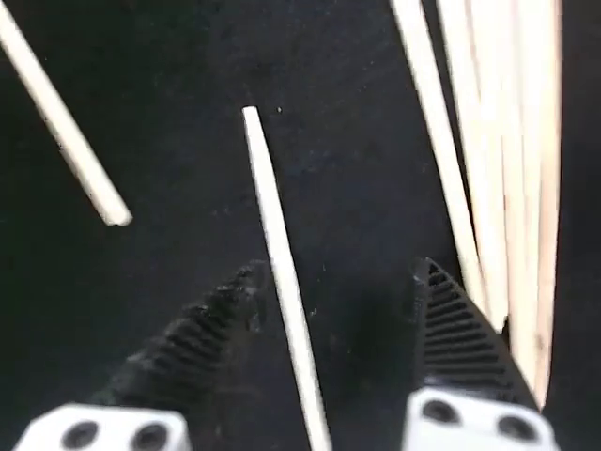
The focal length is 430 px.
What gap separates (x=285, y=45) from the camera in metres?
0.13

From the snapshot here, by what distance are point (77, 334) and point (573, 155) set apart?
18.5 cm

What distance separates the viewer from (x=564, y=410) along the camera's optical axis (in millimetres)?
174

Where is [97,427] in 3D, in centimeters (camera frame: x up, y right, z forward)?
(-3.5, -3.4, 7.3)

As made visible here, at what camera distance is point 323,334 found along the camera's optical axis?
16.1 centimetres

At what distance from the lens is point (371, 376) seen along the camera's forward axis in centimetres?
16.6

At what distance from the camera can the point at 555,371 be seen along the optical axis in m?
0.17

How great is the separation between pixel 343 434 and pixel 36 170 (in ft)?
0.49

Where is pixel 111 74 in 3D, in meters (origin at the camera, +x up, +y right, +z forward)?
(0.045, -0.057, 0.132)

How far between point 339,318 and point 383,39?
0.318 ft

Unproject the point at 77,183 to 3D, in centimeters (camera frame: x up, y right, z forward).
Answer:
(1.2, -7.2, 14.2)

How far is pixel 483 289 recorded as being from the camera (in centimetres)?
15.7

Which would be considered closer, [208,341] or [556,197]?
[208,341]

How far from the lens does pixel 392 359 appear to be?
164 mm

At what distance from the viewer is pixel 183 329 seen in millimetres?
101

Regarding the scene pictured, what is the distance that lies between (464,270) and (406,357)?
0.04m

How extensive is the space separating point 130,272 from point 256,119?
0.07 meters

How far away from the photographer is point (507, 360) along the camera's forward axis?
89mm

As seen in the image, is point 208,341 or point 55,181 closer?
point 208,341

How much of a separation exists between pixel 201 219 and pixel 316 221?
0.04m

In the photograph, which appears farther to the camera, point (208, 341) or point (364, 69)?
point (364, 69)
